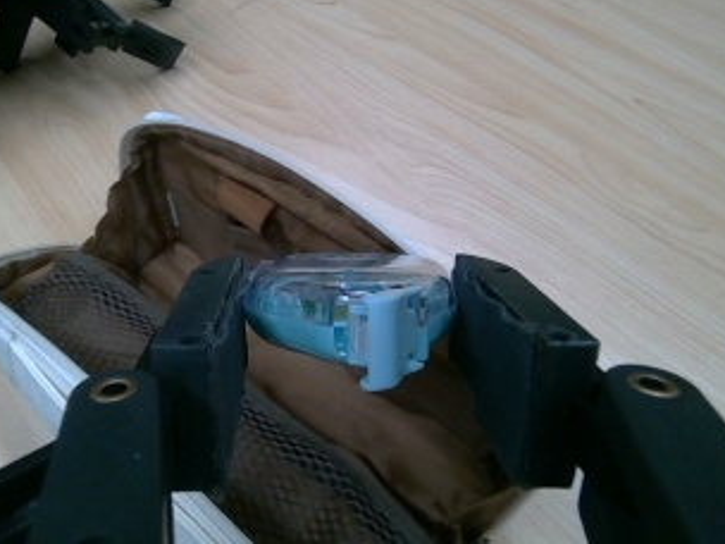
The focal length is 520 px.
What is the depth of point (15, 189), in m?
0.336
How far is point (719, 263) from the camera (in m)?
0.267
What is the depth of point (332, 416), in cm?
23.4
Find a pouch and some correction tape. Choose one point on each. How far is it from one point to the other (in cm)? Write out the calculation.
Pouch: pixel (423, 478), depth ≈ 21.1 cm
Correction tape: pixel (351, 308), depth ≈ 8.1 cm
Difference in the image plane ≈ 9.2 cm
Depth difference = 21.1 − 8.1 = 13.0 cm
Total distance = √(difference in the image plane² + depth difference²) = √(9.2² + 13.0²) = 15.9 cm
